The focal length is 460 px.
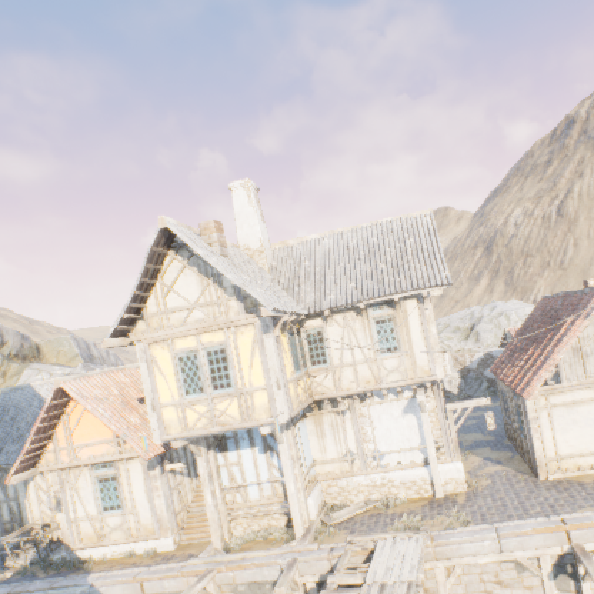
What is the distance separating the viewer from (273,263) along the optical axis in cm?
1779

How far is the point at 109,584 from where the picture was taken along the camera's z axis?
45.7ft

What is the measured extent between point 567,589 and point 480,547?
247 cm

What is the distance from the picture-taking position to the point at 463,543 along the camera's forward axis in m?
11.2

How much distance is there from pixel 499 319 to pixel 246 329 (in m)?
28.8

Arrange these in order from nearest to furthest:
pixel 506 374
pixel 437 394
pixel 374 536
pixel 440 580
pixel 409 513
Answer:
1. pixel 440 580
2. pixel 374 536
3. pixel 409 513
4. pixel 437 394
5. pixel 506 374

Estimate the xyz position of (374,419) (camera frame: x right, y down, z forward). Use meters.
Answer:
(2.81, 4.37, 15.70)

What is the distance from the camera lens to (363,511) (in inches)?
577

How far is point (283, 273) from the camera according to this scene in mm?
17290

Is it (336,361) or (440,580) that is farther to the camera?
(336,361)

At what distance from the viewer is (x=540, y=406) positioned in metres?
14.1

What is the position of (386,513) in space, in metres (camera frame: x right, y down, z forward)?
(2.97, 7.17, 14.30)

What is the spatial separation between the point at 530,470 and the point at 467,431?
22.0 feet

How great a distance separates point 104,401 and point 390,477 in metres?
9.99

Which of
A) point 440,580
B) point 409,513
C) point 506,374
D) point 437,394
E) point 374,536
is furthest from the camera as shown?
point 506,374

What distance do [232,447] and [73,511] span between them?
6182 millimetres

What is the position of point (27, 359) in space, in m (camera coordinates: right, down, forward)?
(-24.75, 6.11, 46.36)

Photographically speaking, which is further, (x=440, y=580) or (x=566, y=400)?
(x=566, y=400)

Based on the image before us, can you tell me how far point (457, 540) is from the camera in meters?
11.3

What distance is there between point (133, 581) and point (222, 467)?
397 centimetres

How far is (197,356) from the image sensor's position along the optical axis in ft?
44.4

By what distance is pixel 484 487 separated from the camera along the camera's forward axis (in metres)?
14.5

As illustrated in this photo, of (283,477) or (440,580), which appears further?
(283,477)
